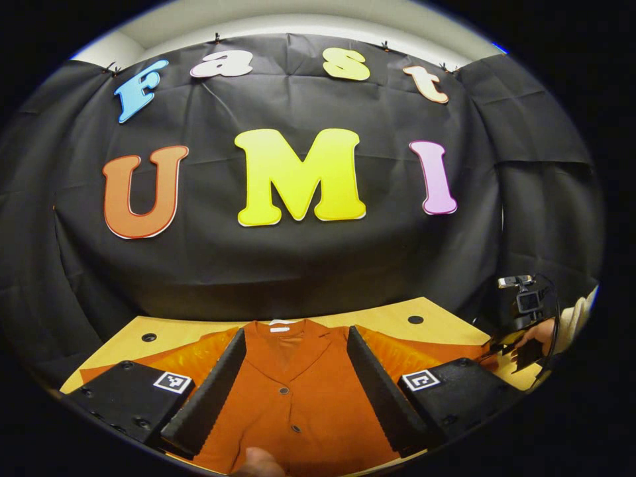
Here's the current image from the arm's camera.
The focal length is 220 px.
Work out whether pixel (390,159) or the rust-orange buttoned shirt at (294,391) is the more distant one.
Pixel (390,159)
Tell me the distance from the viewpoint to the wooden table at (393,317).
61.9 cm
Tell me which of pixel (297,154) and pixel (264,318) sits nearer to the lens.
Pixel (297,154)
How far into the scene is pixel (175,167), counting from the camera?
48.0 cm
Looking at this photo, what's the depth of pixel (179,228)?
49.6 cm
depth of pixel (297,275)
59.7 cm
